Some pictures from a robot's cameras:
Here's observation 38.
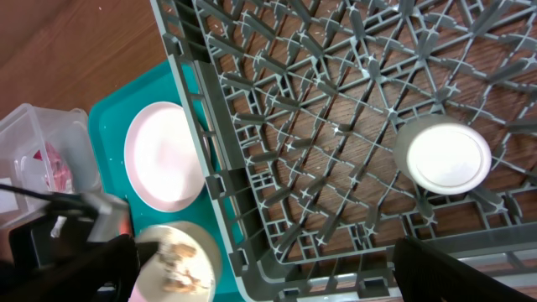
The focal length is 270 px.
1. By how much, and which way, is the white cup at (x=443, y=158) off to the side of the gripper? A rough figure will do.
14 cm to the right, approximately.
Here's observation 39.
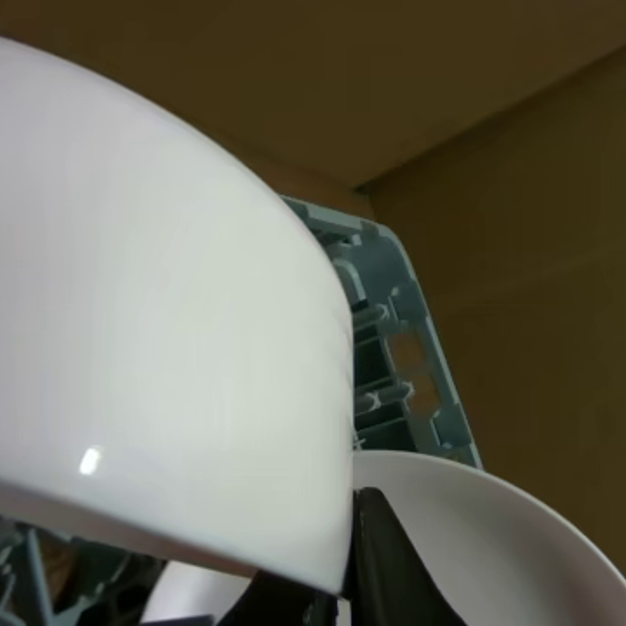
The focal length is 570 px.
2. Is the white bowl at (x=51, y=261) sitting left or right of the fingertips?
Pretty sure it's left.
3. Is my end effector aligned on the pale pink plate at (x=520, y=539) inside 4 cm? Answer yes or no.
no
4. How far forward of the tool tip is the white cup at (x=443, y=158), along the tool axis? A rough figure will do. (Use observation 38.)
About 12 cm, forward only.
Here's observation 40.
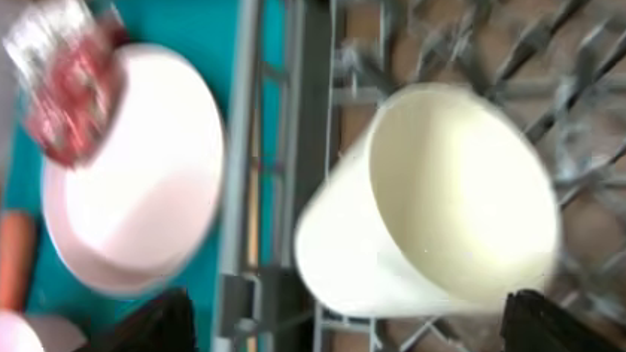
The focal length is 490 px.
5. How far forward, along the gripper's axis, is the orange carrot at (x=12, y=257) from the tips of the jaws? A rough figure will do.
25 cm or so.
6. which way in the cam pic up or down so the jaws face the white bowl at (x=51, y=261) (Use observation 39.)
Go up.
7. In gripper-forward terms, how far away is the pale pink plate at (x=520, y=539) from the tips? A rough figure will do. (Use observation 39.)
About 7 cm.
